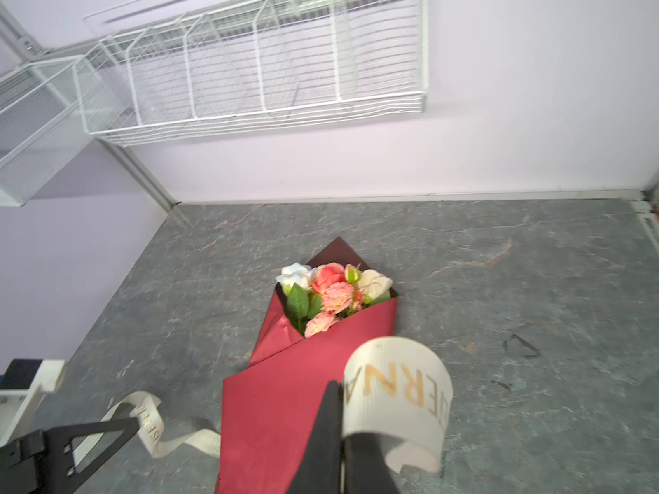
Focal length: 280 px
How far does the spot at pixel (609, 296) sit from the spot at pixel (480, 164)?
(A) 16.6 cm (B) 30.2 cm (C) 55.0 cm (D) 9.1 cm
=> B
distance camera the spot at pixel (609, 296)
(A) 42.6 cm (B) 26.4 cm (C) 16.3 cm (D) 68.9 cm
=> A
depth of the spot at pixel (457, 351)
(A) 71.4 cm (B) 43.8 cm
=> B
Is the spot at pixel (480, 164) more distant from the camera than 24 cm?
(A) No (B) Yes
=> B
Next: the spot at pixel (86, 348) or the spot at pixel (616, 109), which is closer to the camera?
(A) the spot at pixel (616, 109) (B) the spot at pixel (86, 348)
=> A
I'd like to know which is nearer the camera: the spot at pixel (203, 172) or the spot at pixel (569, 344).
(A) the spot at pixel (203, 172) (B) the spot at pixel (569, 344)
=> B
